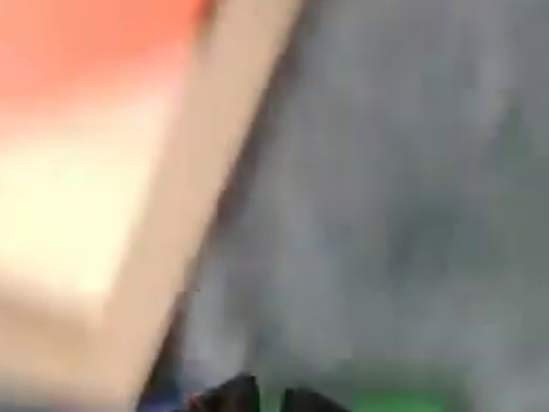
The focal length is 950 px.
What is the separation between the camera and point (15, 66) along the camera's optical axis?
0.437 feet

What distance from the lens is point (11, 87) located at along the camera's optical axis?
134 millimetres

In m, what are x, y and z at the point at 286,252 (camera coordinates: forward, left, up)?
(0.146, -0.002, -0.007)

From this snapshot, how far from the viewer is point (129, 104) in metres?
0.140

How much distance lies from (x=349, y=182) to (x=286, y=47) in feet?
0.072

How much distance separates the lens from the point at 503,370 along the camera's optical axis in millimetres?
150

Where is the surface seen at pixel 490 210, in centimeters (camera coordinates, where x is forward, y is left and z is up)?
(14.3, -3.3, -0.1)

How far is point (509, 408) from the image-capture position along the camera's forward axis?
15.1 centimetres

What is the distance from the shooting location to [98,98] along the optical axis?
0.140 metres

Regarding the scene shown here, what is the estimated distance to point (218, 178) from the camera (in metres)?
0.136

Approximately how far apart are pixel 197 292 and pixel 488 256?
0.046 meters

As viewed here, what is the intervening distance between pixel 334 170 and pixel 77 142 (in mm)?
38

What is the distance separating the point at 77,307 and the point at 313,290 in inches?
1.43

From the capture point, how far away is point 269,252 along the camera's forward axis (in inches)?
5.77

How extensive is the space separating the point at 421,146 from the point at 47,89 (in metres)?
0.053

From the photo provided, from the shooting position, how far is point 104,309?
14.5 centimetres

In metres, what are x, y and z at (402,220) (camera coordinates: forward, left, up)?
(0.144, -0.019, -0.002)

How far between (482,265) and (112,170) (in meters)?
0.058
